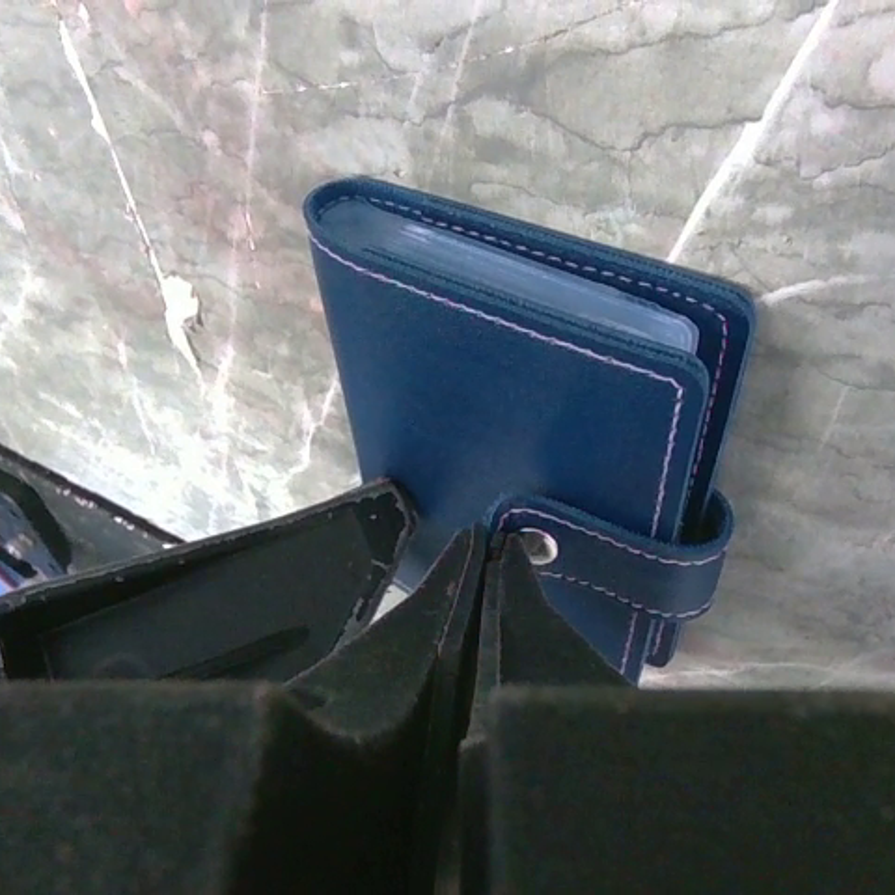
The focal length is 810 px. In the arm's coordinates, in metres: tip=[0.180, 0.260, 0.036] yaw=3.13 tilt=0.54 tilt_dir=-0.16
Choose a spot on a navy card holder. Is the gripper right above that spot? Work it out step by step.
Navy card holder: at (541, 386)
Spot straight below the gripper: (557, 457)
Gap right in the image ≈ 0.006 m
Gap up in the image ≈ 0.035 m
Image right, in the arm's axes = (cos(yaw), sin(yaw)) = (cos(3.13), sin(3.13)) = (-1.000, 0.012)
Image up, in the arm's axes = (-sin(yaw), cos(yaw)) = (-0.012, -1.000)
Move = gap right · image right + gap up · image up = 0.006 · (-1.000, 0.012) + 0.035 · (-0.012, -1.000) = (-0.006, -0.035) m
Goal = tip + move = (0.180, 0.260) + (-0.006, -0.035) = (0.174, 0.225) m
Distance to move = √((-0.006)² + (-0.035)²) = 0.036 m
Lined up (within 0.02 m)? 0.036 ≥ 0.02, so no
